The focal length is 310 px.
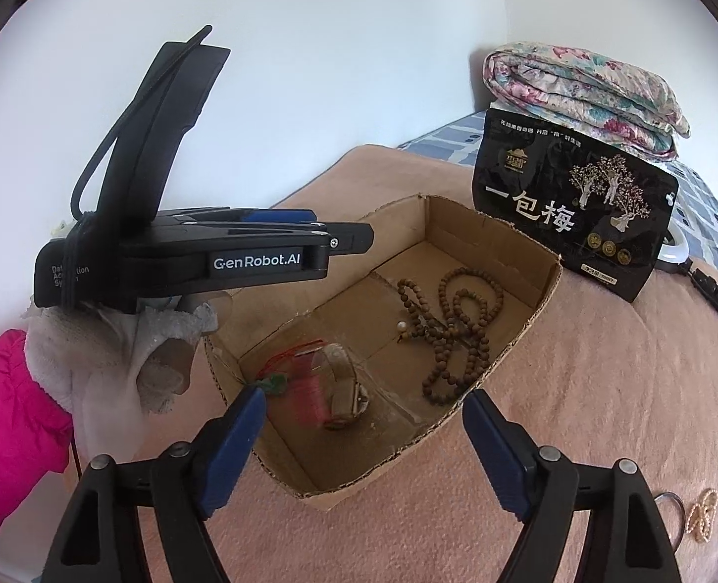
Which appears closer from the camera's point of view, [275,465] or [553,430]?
[275,465]

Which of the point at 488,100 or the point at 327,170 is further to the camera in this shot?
the point at 488,100

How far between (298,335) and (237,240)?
0.591 ft

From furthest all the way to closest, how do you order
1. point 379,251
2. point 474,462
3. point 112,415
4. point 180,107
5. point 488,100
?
1. point 488,100
2. point 379,251
3. point 474,462
4. point 112,415
5. point 180,107

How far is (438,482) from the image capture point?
16.9cm

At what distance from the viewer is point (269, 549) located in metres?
0.15

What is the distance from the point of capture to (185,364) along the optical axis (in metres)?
0.13

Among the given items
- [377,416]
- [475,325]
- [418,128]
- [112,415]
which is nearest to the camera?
[112,415]

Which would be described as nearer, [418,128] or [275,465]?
[275,465]

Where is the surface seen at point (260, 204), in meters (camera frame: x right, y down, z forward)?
(-0.158, -0.142, 0.459)

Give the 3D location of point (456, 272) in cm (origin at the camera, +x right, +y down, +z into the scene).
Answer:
(9.7, -1.9, 29.3)

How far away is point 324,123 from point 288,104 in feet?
0.29

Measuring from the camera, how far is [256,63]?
0.34m

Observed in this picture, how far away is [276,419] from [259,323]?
0.09 m

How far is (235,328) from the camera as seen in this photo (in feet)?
0.79

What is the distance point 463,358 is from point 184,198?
39.1 centimetres

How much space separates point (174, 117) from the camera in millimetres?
82

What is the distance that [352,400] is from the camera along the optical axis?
8.21 inches

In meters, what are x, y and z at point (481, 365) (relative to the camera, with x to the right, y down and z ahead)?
(0.095, 0.057, 0.218)

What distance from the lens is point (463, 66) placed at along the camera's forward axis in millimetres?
748

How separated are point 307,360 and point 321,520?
0.426ft

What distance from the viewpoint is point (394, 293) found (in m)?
0.29

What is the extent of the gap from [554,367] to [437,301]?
0.12 meters
